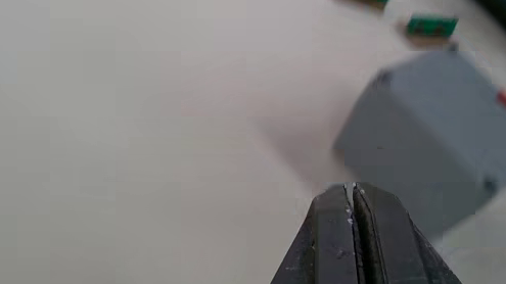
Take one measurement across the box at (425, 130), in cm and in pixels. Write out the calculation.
Actual size ≈ 7.3 cm
Edge pixels: (372, 80), (495, 195)
Size in the image = √((495 - 372)² + (195 - 80)²) = 168 px
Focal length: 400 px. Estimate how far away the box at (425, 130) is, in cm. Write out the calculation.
Depth = focal length × actual size / size in the image = 400 × 7.3 / 168 = 17.4 cm
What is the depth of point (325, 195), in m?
0.085
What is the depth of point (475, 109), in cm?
19.7
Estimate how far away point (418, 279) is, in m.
0.063
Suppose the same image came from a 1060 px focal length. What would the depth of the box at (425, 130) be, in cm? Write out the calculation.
Depth = focal length × actual size / size in the image = 1060 × 7.3 / 168 = 46.1 cm
